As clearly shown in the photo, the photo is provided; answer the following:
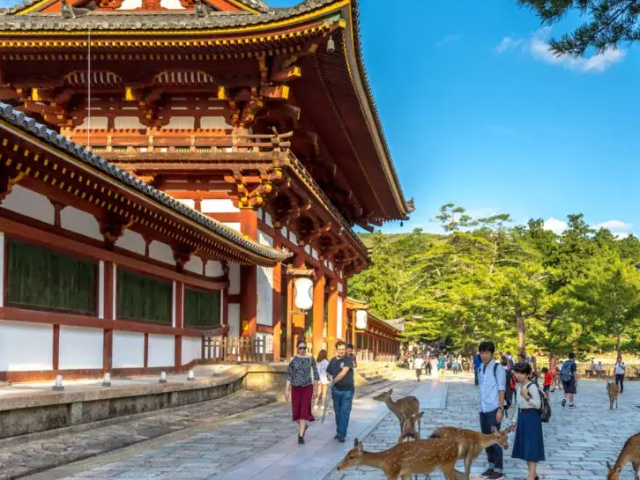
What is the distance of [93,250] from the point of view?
14740 mm

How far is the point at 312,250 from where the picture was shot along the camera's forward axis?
30.6m

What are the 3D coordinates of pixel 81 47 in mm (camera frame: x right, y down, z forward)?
(-5732, -4640, 18689)

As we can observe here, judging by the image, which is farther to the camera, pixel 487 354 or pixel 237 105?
pixel 237 105

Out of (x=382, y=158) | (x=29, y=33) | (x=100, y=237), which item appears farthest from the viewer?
(x=382, y=158)

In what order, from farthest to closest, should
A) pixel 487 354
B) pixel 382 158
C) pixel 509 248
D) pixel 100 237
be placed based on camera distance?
1. pixel 509 248
2. pixel 382 158
3. pixel 100 237
4. pixel 487 354

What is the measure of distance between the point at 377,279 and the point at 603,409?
45.2 metres

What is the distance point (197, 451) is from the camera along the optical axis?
11.3 metres

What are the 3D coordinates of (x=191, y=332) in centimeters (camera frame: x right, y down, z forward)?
(-330, 238, 2038)

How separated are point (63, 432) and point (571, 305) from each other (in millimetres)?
49542

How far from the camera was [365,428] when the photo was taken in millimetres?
15180

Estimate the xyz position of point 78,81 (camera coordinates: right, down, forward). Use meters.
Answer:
(-6.34, -4.17, 20.49)

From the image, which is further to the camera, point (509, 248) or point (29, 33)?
point (509, 248)

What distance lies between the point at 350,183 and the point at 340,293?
23.6ft

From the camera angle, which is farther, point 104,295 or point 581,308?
point 581,308

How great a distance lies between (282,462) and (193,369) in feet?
30.9

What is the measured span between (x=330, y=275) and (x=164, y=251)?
672 inches

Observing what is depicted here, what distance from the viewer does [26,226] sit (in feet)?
40.8

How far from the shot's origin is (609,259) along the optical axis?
211 feet

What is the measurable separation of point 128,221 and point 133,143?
5996 millimetres

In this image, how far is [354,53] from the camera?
20.5 meters

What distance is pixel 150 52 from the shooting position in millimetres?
18974

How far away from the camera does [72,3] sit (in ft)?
70.0
